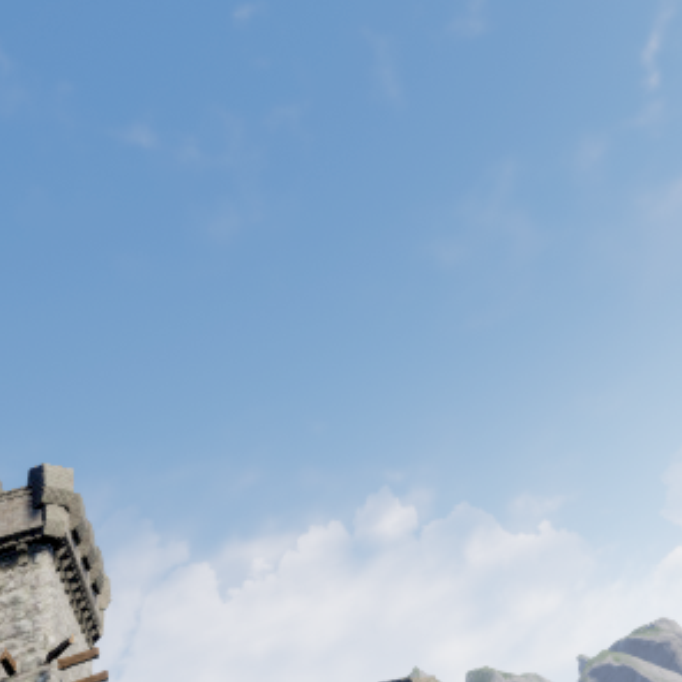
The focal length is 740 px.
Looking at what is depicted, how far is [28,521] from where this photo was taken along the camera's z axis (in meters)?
35.4

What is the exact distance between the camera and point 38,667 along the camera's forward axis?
32196 millimetres

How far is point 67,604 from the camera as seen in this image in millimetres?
37587

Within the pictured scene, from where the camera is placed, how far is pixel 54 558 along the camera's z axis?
118ft

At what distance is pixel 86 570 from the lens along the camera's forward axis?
40478 mm

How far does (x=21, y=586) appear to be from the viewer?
34.1 meters

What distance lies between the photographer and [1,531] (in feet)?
115

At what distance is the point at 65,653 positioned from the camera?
3524cm

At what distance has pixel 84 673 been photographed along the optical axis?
1538 inches
